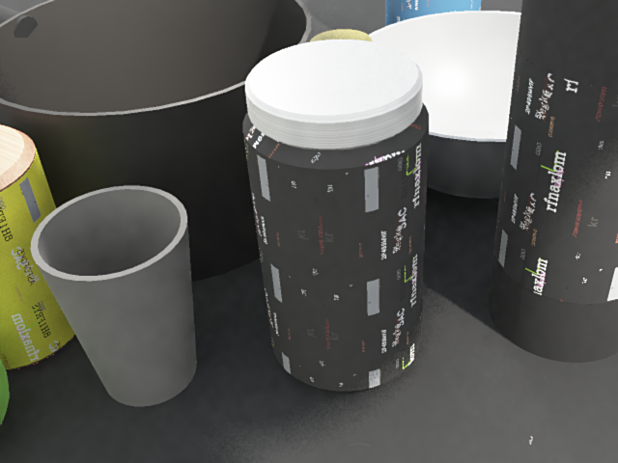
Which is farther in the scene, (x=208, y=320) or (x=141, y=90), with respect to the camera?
(x=141, y=90)

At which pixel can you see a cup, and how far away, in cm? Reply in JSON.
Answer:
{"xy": [131, 304], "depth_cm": 31.2}

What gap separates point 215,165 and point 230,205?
0.096 ft

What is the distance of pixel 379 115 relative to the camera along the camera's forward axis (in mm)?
271

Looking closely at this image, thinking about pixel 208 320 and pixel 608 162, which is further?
pixel 208 320

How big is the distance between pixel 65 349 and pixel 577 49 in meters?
0.292

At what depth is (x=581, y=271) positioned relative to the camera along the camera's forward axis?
1.088 ft

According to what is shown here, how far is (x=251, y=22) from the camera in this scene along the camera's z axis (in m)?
0.516

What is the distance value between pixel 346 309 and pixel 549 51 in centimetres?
13.3

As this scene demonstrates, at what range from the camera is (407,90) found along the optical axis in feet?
0.919

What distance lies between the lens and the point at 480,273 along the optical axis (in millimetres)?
424

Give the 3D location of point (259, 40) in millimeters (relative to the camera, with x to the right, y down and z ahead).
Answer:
(-35, -134, 520)

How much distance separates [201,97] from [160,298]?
0.107 m

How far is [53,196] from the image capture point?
404 millimetres

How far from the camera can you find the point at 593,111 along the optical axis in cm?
28.5

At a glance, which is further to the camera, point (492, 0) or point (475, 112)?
point (492, 0)

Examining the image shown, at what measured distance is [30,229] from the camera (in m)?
0.351

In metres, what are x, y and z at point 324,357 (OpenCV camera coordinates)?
(0.007, 0.058, 0.342)

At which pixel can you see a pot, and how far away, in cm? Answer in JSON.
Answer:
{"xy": [141, 74], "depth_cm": 55.2}
